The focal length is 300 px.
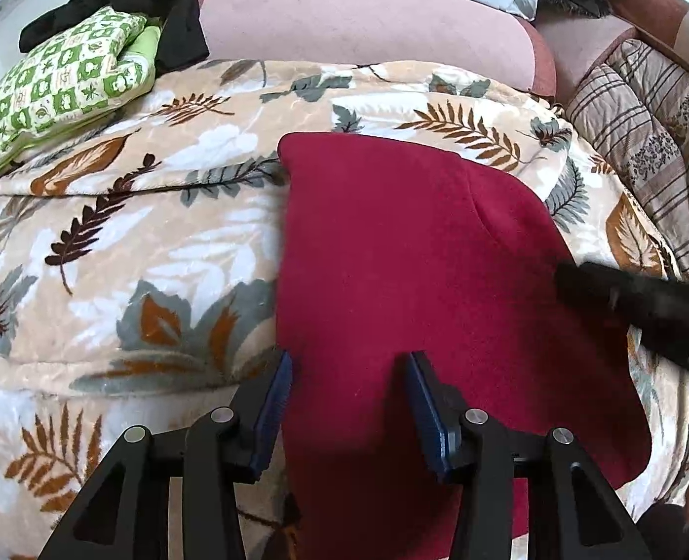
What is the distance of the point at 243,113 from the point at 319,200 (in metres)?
0.235

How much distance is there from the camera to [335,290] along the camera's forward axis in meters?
0.132

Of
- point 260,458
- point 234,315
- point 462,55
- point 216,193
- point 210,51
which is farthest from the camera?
point 462,55

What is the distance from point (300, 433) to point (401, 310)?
6.6 centimetres

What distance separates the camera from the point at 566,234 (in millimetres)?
252

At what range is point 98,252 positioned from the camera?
0.646 feet

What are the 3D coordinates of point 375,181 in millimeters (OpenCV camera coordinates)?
(18, -56, 168)

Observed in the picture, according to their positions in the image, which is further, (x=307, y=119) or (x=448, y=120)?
(x=448, y=120)

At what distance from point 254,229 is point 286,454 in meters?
0.166

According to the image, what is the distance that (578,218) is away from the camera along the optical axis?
0.887ft

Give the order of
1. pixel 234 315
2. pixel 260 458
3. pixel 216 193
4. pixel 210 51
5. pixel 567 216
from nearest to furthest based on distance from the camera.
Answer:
pixel 260 458 < pixel 234 315 < pixel 216 193 < pixel 567 216 < pixel 210 51

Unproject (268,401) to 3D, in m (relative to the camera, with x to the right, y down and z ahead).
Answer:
(-0.022, 0.035, 0.081)

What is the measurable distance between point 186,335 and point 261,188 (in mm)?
142

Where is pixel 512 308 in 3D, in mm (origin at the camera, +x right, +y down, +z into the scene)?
(82, 14, 133)

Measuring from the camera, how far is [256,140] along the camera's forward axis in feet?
0.948

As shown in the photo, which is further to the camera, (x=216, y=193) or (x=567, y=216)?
(x=567, y=216)

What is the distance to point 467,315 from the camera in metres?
0.130

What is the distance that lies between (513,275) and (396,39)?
17.79 inches

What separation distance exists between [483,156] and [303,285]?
0.954 ft

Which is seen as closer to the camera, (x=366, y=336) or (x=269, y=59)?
(x=366, y=336)

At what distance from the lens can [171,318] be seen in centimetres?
17.3

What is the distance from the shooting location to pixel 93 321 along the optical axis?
0.163 metres

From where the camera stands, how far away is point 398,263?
140mm
